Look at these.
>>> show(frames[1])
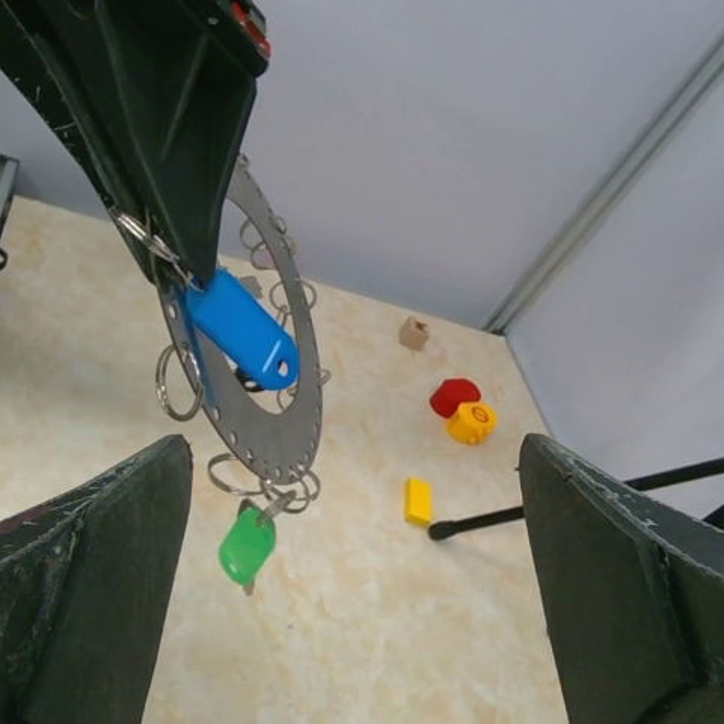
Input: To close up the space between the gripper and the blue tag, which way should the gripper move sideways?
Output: left
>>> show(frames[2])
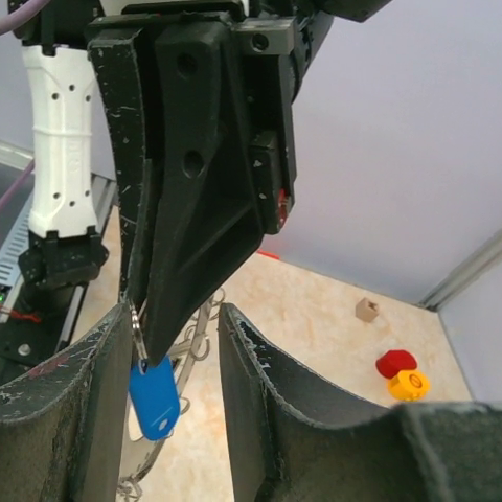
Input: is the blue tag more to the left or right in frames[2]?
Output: left
